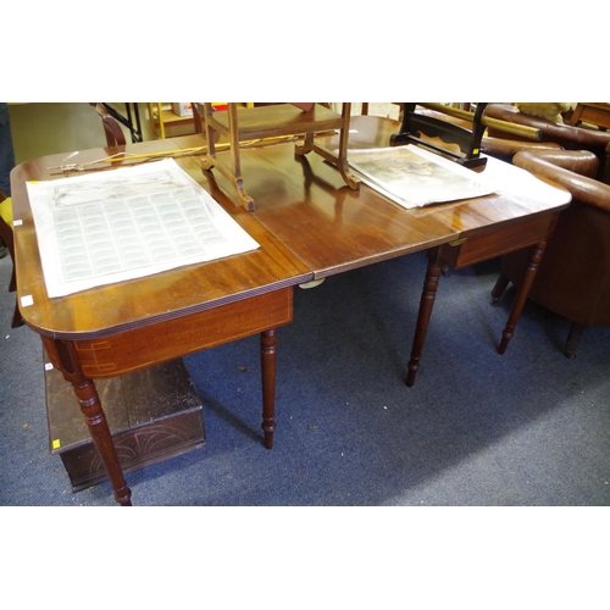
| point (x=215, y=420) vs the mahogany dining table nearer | The mahogany dining table |
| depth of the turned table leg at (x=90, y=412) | 1.9 meters |
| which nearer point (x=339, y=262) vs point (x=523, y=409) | Point (x=339, y=262) |
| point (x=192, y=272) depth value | 1.9 meters |
